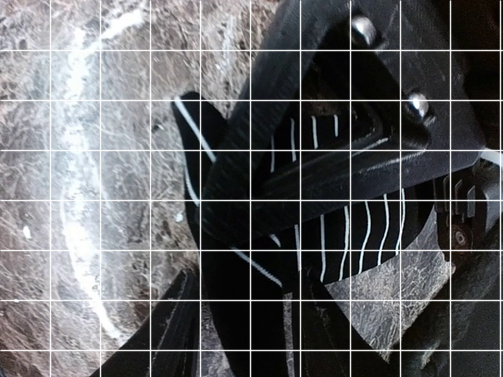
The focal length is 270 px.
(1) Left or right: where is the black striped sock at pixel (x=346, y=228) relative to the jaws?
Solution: For alignment with the black striped sock at pixel (x=346, y=228), the direction of travel is right.
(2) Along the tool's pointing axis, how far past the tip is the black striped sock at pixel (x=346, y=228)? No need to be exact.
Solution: The approach depth from the fingertips to the black striped sock at pixel (x=346, y=228) is about 3 cm.
